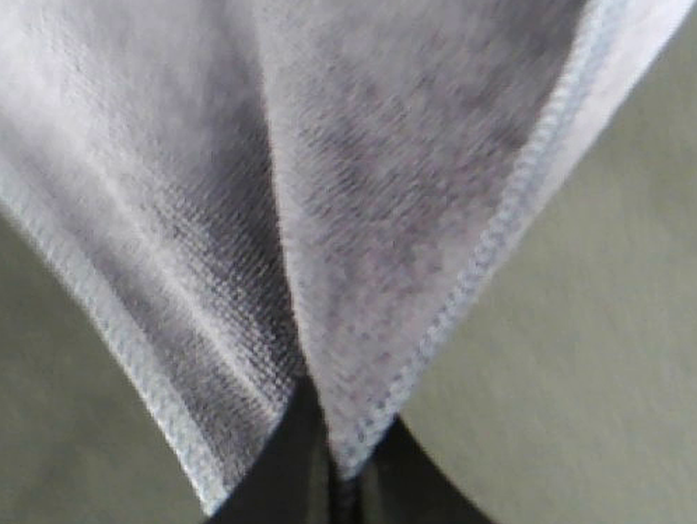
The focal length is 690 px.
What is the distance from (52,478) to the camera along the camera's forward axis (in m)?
0.253

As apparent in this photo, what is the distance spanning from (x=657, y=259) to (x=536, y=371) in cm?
5.3

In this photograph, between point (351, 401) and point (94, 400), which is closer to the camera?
point (351, 401)

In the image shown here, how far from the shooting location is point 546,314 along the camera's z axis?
23.0 cm

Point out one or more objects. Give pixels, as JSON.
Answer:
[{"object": "towel", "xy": [361, 191]}]

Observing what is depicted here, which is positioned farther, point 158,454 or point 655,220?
point 158,454

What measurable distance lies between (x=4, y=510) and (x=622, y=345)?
229 millimetres

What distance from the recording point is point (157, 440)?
24.7 centimetres

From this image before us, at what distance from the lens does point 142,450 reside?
0.817 ft

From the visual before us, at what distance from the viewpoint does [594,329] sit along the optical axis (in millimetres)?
233

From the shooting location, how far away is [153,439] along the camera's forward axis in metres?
0.247

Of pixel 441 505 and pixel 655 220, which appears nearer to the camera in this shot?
pixel 441 505

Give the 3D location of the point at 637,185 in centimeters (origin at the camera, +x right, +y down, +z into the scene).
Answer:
(8.8, -2.3, 21.5)

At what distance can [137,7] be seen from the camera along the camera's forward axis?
0.585 ft

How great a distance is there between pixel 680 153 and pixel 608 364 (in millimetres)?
74

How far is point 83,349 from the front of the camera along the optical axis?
0.763ft

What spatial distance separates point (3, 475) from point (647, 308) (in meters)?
0.232

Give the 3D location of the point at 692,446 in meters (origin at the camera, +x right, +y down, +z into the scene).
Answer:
(0.122, 0.065, 0.253)
